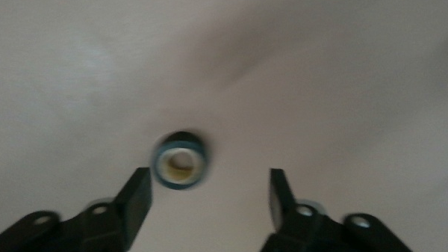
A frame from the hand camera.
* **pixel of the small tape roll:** 181,160
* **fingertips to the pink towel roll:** Not visible
